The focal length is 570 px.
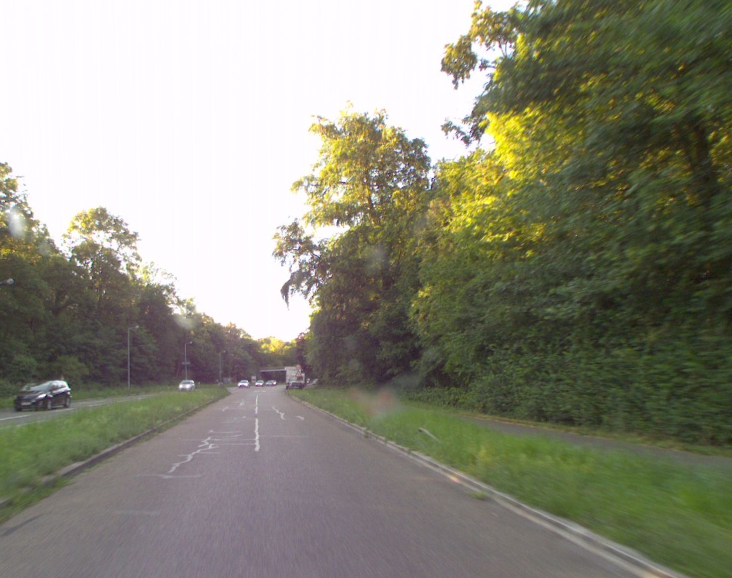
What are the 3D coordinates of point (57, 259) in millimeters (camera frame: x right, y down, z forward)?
(-32878, -3496, 56122)

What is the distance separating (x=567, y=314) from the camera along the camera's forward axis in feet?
49.6

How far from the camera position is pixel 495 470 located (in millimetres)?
7937

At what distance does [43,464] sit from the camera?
24.1 ft

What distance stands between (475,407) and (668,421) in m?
12.4

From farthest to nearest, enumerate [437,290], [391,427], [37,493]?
[437,290]
[391,427]
[37,493]

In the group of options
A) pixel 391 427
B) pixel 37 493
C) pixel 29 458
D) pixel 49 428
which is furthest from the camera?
pixel 391 427

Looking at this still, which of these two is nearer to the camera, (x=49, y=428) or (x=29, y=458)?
(x=29, y=458)

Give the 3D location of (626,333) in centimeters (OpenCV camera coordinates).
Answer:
(553, 108, 1428)

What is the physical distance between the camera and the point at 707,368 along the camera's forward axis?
11.7m

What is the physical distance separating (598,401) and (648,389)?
7.81 feet

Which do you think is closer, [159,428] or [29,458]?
[29,458]

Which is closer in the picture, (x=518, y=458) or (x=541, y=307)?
(x=518, y=458)

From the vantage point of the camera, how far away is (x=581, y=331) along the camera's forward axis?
15779 millimetres

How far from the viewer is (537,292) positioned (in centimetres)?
1755

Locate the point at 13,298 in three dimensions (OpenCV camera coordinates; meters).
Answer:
(-28.59, 0.41, 41.66)

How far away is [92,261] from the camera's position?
69.0 meters

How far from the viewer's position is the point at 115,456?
10342 millimetres

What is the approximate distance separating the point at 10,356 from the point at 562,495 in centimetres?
4939

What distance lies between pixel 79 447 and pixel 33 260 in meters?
43.6

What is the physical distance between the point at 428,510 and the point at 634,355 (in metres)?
8.61

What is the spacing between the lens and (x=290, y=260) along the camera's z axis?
43974 millimetres

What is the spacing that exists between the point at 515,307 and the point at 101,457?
11.8m
